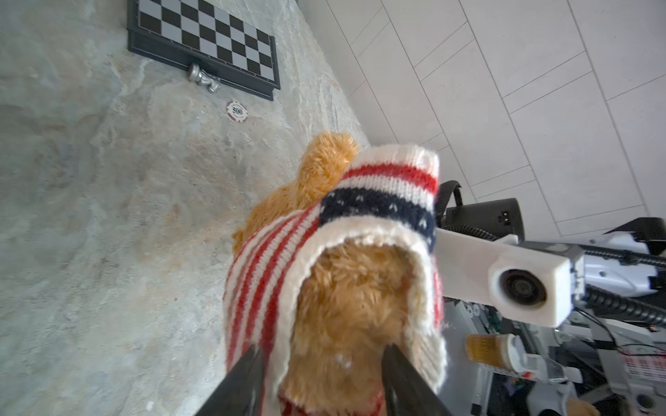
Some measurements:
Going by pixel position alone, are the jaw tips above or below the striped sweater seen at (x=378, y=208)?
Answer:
In the image, the jaw tips are below the striped sweater seen at (x=378, y=208).
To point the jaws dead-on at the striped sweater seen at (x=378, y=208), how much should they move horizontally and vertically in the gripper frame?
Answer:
The in-plane displacement between the gripper axis and the striped sweater seen at (x=378, y=208) amounts to 2.3 cm right and 5.2 cm up.
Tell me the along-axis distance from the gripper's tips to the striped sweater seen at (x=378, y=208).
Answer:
The fingertips would draw level with the striped sweater seen at (x=378, y=208) after a forward move of 1.9 cm.
